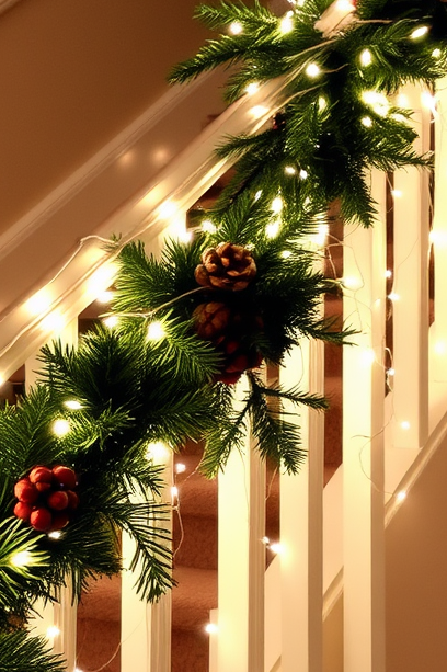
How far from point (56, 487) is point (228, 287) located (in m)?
0.35

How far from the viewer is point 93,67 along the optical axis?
3.55 metres

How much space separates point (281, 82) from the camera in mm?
1873

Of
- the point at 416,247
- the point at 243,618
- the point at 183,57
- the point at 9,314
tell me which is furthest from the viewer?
the point at 183,57

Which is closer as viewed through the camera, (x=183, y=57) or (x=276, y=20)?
(x=276, y=20)

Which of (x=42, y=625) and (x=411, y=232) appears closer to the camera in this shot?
(x=42, y=625)

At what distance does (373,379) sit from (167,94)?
1910mm

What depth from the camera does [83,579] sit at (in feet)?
4.74

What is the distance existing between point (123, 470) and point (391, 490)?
75 cm

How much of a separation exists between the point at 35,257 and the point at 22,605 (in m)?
2.06

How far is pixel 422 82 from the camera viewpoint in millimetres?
2090

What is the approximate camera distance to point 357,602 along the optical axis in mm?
1995

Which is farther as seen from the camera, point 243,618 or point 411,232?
point 411,232

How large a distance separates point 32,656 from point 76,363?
327 millimetres

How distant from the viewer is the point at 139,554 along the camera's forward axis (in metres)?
1.49

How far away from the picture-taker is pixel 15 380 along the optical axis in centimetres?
352

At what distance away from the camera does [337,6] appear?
6.44 feet

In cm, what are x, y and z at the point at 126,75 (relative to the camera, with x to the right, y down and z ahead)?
(-26, -71, 365)

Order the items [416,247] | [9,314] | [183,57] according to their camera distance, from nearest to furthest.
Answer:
[9,314] → [416,247] → [183,57]

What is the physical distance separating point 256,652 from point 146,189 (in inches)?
24.4

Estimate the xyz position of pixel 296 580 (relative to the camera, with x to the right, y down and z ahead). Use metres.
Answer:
(0.10, 0.34, 1.88)

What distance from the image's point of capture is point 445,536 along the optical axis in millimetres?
2245

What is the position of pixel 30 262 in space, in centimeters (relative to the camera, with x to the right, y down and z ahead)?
(-48, -18, 333)
